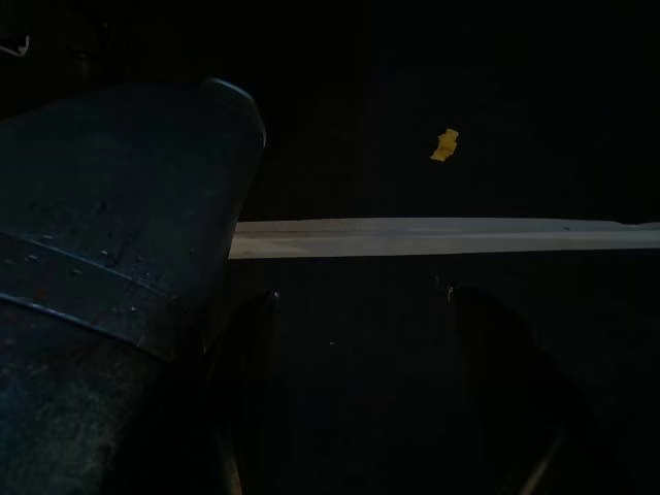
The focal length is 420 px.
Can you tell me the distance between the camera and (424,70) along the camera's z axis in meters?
0.484

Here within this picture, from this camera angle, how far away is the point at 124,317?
0.232ft

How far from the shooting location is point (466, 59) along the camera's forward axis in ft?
1.570

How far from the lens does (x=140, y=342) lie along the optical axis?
69 mm

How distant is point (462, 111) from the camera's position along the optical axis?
487 millimetres

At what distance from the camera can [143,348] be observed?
0.225 ft

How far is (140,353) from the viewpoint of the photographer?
0.224 feet

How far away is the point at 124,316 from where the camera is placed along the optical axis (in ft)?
0.233

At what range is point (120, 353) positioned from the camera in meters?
0.067
